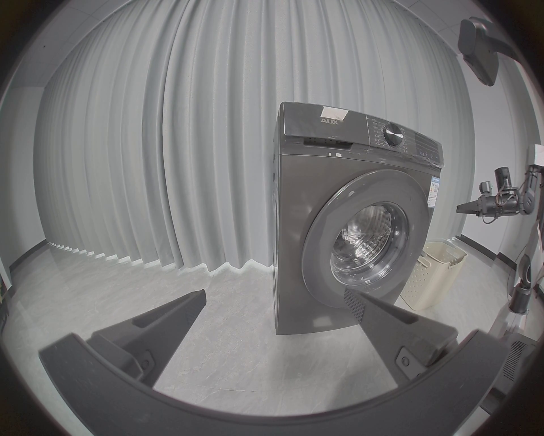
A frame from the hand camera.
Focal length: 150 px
Q: How much distance separates the camera from the surface at <259, 346>?
A: 504 mm
Q: What depth does the camera see the surface at <242, 194> at?
A: 881 mm
Q: How do the surface at <308, 136> and the surface at <314, 253> compare, which is closer to the camera?
A: the surface at <308, 136>
Q: What's the distance from my viewpoint to the surface at <314, 284>?
A: 411 mm
